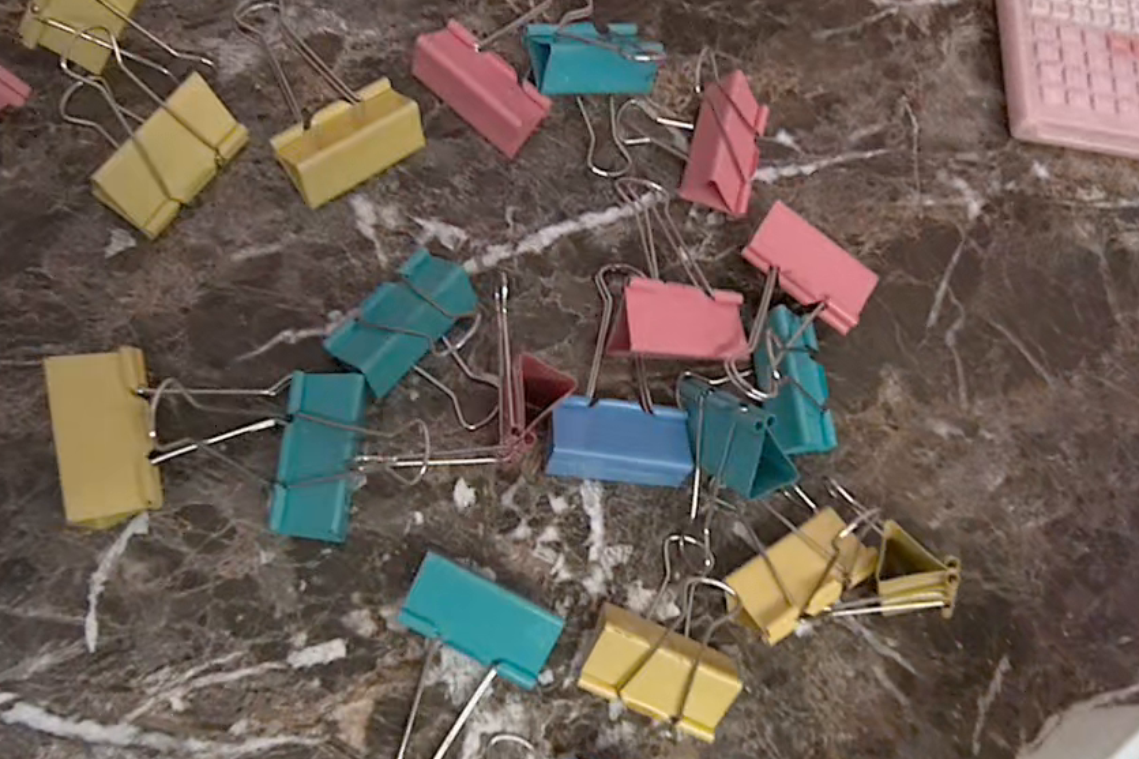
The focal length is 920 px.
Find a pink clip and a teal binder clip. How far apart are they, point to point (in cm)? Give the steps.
Pink clip: at (796, 254), depth ≈ 35.9 cm
Teal binder clip: at (487, 622), depth ≈ 30.6 cm
Offset across the image ≈ 16.7 cm
Depth offset = 35.9 - 30.6 = 5.3 cm
Total distance = sqrt(offset across the image^2 + depth offset^2) = sqrt(16.7^2 + 5.3^2) = 17.5 cm
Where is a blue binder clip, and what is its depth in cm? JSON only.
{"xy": [587, 60], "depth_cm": 35.8}
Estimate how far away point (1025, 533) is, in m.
0.370
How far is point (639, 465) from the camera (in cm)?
32.5
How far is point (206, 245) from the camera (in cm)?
32.8
